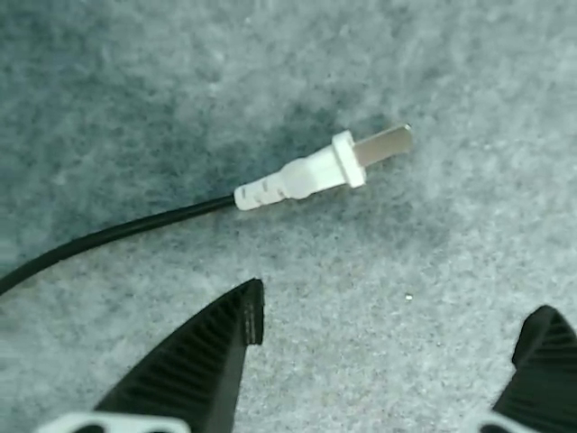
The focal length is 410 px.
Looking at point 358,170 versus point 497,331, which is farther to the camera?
point 497,331

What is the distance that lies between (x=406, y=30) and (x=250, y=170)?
0.194 ft

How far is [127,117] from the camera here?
119mm

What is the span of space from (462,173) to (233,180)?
7.1 centimetres

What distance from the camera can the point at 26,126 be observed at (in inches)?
4.72

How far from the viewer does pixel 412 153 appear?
12.4 centimetres

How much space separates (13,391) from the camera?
0.153m

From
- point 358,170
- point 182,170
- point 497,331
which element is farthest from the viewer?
point 497,331

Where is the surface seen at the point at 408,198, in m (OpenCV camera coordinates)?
(0.035, -0.006, 0.129)

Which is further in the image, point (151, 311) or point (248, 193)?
point (151, 311)

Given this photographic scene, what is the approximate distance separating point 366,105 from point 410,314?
2.90 inches

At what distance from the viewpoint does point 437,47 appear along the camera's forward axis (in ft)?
0.374

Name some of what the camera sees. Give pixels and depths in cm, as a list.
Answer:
- fuzzy grey table [136,90]: 11.7 cm
- white moulded plug [306,175]: 10.9 cm

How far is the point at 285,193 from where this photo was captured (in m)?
0.115

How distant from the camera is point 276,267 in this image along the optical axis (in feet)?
0.448

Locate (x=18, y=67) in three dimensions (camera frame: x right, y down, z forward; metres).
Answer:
(-0.079, -0.042, 0.115)

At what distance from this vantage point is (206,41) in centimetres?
11.3

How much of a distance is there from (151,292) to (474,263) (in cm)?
11.0
